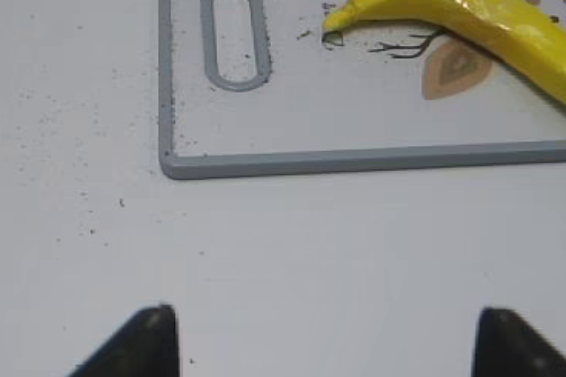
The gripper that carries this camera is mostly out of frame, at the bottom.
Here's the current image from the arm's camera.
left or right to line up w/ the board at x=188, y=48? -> Left
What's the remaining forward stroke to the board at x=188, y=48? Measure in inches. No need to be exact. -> 15 in
